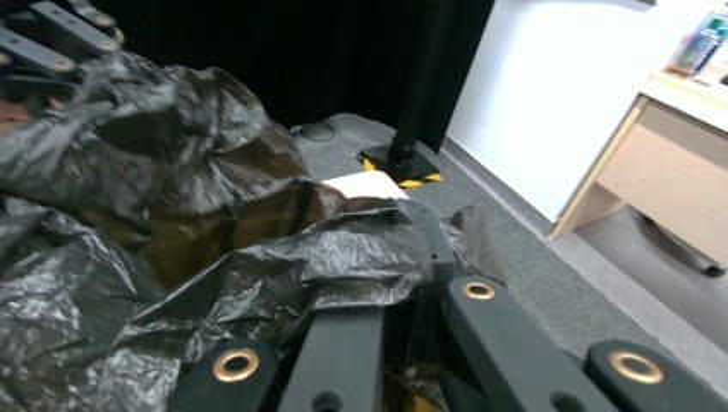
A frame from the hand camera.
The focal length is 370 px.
Which is farther out, point (172,351) or point (165,36)? Reply in plain English.

Of point (172,351) and point (165,36), the one farther from the camera is point (165,36).

So how far away from us is point (497,107) in this picture? [m] Reply in plain English.

Looking through the camera, point (497,107) is about 1.74 m away.

Range to point (709,31)? [m] Reply in plain English.

The range from the camera to point (709,31) is 1.14 m.

Which would the camera see as farther away: point (452,175) or point (630,167)? Reply in plain English.

From the camera's viewpoint, the farther of point (452,175) and point (630,167) is point (452,175).

What's the range from the camera to point (308,151)? [m] Reply in plain English.

From where the picture was taken, point (308,151) is about 1.89 m away.

Straight-line distance, point (497,107) to point (452,175)? [m] Reply in plain English.

The direct distance between point (497,107) and point (452,175) works out to 0.39 m.

How much is the distance from point (630,167) to point (165,36)? [m] Reply in plain English.

Measured in 3D, the distance from point (630,167) to point (165,36) is 1.73 m.

Could you work out the distance between point (709,31) and point (172,351)? [m] Reply in plain English.

Between point (709,31) and point (172,351), the distance is 1.63 m.

